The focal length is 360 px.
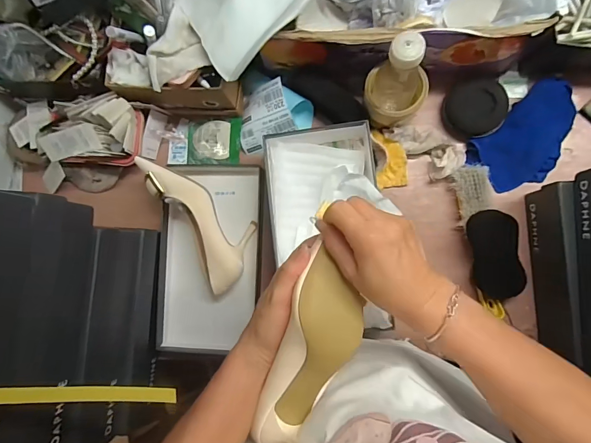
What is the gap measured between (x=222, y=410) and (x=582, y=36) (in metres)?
0.669

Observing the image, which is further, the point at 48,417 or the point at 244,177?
the point at 244,177

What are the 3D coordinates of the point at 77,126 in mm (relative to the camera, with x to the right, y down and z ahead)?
(-347, -151, 576)

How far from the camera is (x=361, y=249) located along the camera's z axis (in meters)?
0.307

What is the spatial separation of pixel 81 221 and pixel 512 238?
1.859ft

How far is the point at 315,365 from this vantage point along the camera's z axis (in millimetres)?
343

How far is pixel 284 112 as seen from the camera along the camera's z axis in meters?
0.578

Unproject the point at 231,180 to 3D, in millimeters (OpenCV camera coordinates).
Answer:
(-108, -70, 613)

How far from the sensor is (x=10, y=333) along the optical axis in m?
0.340

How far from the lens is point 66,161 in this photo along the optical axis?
61.6 cm

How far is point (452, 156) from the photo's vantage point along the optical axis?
21.91 inches

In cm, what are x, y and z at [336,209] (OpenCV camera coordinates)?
(3.6, -1.0, 31.8)

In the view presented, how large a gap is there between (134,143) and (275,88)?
0.246 metres

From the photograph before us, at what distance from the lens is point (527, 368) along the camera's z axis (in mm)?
288

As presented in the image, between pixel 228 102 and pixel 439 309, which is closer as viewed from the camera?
pixel 439 309

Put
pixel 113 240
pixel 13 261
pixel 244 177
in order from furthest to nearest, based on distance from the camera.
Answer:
pixel 244 177 → pixel 113 240 → pixel 13 261

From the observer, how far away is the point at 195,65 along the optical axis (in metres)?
0.528

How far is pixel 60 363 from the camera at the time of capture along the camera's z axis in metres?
0.408

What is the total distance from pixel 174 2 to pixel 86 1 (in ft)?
0.421

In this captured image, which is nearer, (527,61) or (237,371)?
(237,371)

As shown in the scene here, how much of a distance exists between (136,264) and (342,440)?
0.385 meters

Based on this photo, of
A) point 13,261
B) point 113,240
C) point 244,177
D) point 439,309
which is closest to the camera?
point 439,309

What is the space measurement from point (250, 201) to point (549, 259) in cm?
45.9
